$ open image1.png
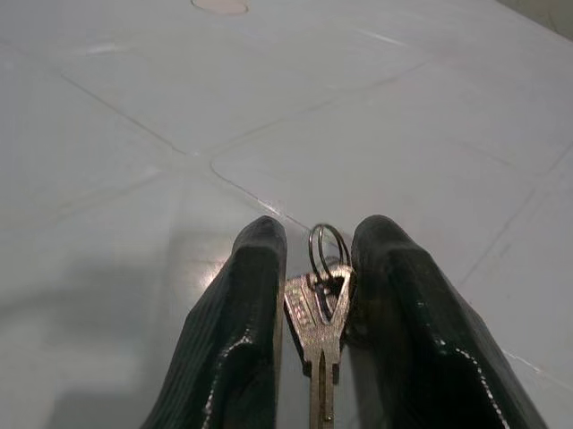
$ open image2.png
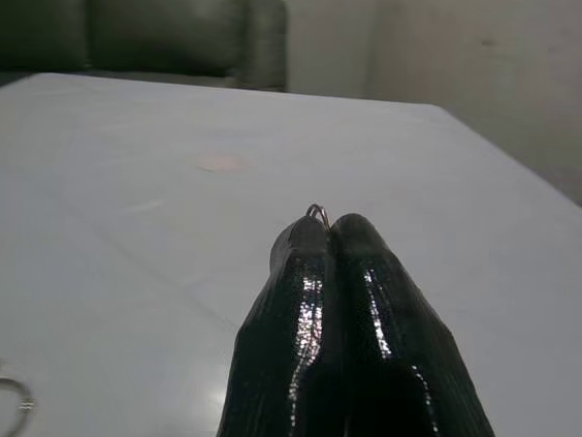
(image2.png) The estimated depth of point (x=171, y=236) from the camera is 330mm.
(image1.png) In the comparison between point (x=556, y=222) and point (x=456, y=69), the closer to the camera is point (x=556, y=222).
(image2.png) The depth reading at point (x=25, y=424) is 187mm.
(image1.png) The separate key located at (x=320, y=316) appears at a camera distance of 96mm.
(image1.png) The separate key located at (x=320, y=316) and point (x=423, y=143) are 123mm apart.
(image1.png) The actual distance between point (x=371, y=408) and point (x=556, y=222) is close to 122mm.
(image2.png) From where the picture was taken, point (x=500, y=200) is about 440mm away.
